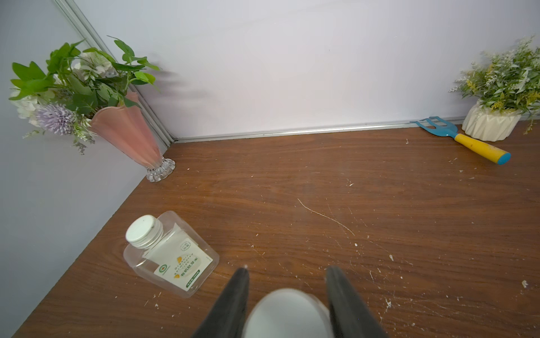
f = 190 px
Question: Is the white bottle cap seen at (145,230) inside 10 centimeters of the manipulator's finger tips? (yes/no)
Answer: No

